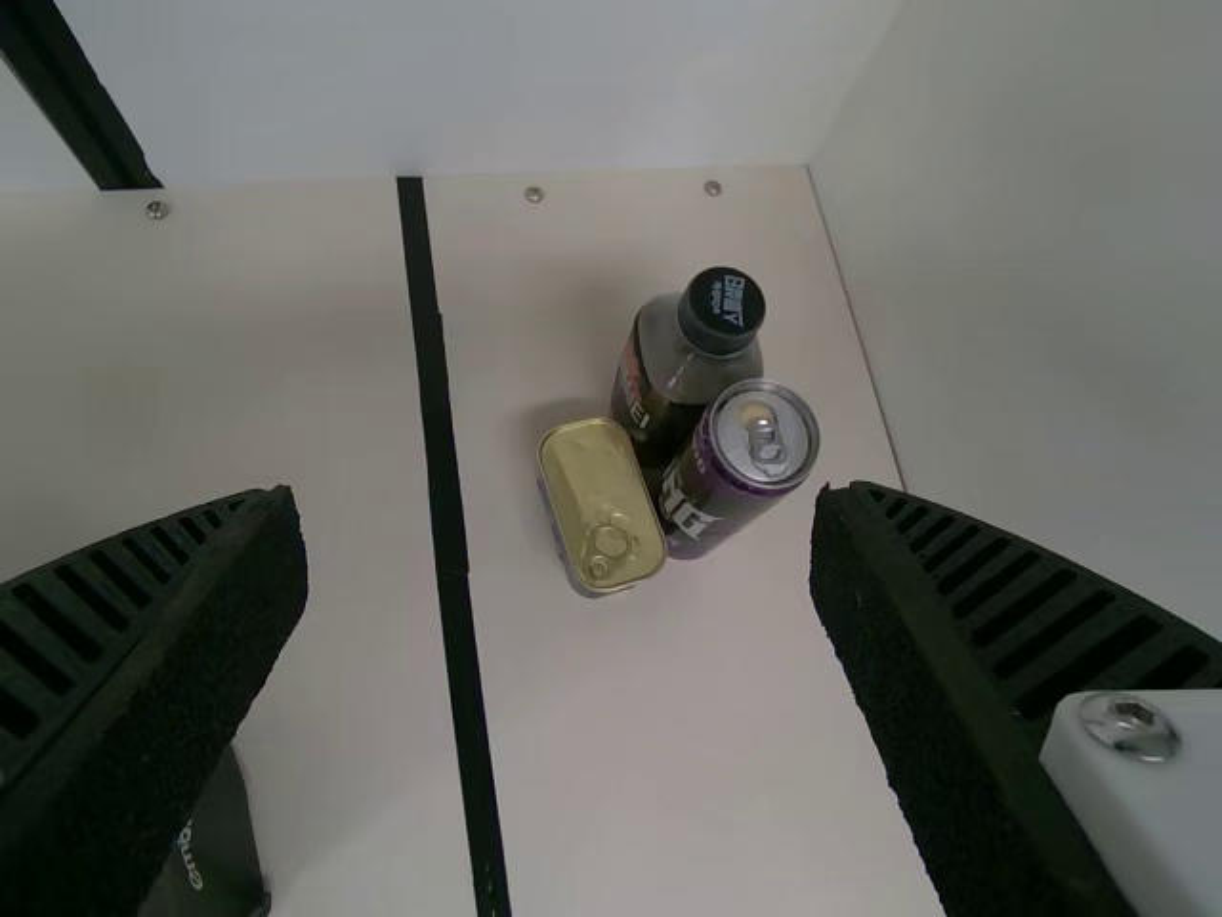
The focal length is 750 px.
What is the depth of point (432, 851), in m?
0.40
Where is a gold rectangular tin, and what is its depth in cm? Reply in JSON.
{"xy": [602, 501], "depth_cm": 43.5}
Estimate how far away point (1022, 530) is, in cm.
43.1
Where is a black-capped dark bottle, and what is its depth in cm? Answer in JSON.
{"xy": [669, 383], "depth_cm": 38.3}
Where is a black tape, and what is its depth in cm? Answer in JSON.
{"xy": [443, 461], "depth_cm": 47.7}
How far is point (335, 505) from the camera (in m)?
0.46
